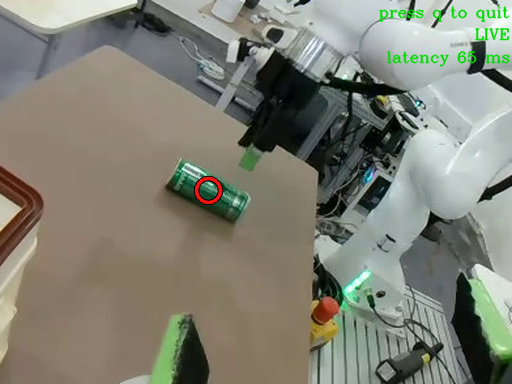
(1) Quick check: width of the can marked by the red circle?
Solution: About 0.053 meters.
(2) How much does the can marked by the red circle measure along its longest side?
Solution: About 0.128 meters.
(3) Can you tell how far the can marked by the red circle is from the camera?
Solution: About 0.746 meters.
